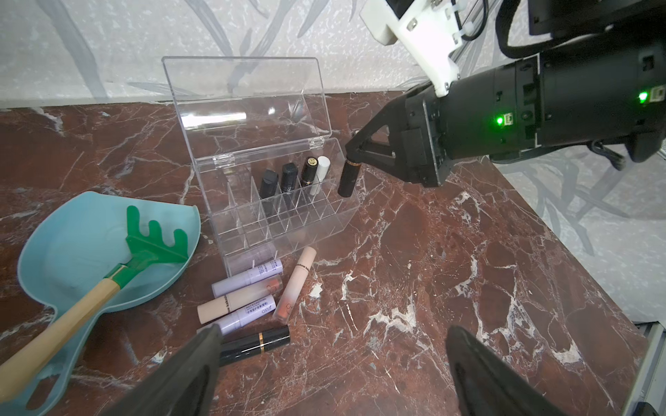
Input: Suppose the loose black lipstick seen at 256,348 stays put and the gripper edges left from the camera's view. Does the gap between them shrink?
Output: Yes
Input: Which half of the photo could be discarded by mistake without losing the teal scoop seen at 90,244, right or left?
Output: Right
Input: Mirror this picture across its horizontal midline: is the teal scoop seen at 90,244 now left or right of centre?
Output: Left
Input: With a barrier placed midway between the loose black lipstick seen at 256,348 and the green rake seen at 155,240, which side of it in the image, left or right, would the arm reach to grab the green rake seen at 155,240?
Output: Left
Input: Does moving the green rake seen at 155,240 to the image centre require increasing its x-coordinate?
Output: Yes
